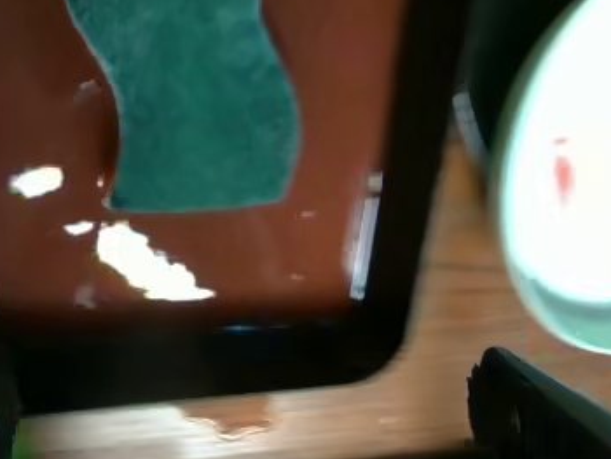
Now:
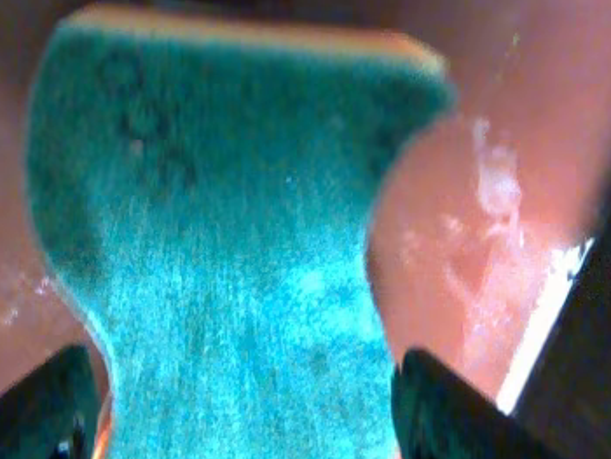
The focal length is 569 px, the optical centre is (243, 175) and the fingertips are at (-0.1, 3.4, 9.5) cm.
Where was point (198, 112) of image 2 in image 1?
out of view
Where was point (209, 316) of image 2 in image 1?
[172, 38]
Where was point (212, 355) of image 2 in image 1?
[178, 65]
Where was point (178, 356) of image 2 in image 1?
[157, 73]
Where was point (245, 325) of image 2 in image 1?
[194, 43]
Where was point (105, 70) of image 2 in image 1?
out of view
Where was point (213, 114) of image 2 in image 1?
out of view
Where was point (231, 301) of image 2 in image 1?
[183, 25]
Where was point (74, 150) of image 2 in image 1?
out of view
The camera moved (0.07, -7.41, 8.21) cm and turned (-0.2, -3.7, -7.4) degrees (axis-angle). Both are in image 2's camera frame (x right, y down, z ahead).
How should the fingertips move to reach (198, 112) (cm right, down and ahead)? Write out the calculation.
In image 1: out of view, so can't triangulate
Depth ≈ 8.6 cm
Right of the camera = (x − centre x) × depth / focal length = (198 − 243) × 8.6 / 569 = -0.7 cm
Down from the camera = (y − centre y) × depth / focal length = (112 − 175) × 8.6 / 569 = -1.0 cm
From the fingertips = (right, down, depth) − fingertips = (-0.7, -1.0, 8.6) − (-0.1, 3.4, 9.5) = (-0.6, -4.4, -0.9) cm
Is that point where the fingertips would close? no
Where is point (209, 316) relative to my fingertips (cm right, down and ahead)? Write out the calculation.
In image 1: (172, 38)
Lens distortion: small
Corrected for the turn = (172, 38) rotated by (0.2, 3.7, 7.4) degrees = (227, 31)
Disparity in y = 31 − 316 = -285 px
Pixels from centre = 31 − 175 = -144 px
Depth = (focal length × move down − pixels from centre × move ahead) / disparity = (569 × (-7.41) − (-144) × 8.21) / (-285) = (-4216.29 − (-1182.24)) / (-285) = -3034.05 / (-285) = 10.6 cm
Right of the camera = (x − centre x) × depth / focal length = (209 − 243) × 10.6 / 569 = -0.6 cm
Down from the camera = (y − centre y) × depth / focal length = (316 − 175) × 10.6 / 569 = 2.6 cm
From the fingertips = (right, down, depth) − fingertips = (-0.6, 2.6, 10.6) − (-0.1, 3.4, 9.5) = (-0.5, -0.8, 1.1) cm
Is that point where the fingertips would close? maybe
